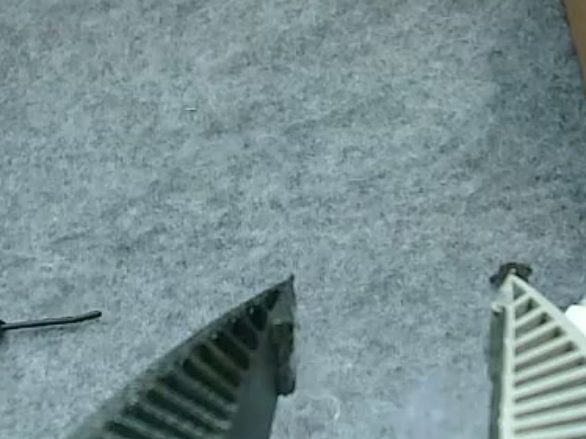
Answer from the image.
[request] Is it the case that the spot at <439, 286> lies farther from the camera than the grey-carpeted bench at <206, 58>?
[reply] no
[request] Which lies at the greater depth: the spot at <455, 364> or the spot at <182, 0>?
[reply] the spot at <182, 0>
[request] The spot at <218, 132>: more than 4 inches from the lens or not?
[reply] yes
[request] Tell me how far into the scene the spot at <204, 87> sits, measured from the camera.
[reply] 9.1 inches
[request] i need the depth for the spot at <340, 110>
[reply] 8.6 inches
